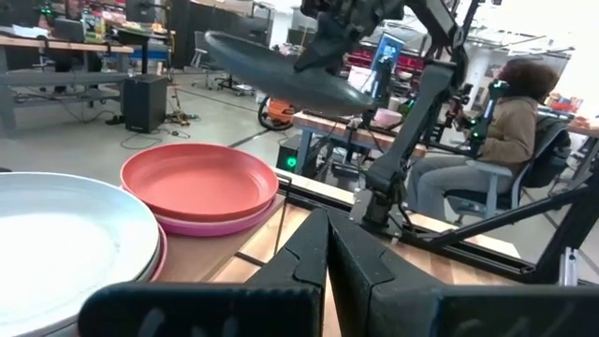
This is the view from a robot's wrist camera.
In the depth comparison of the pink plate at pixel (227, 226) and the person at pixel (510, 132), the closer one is the pink plate.
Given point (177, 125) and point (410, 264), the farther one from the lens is point (177, 125).
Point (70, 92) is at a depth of 3311 millimetres.
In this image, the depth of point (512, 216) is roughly 620 millimetres.
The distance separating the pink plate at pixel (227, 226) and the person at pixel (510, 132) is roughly 1952 millimetres.
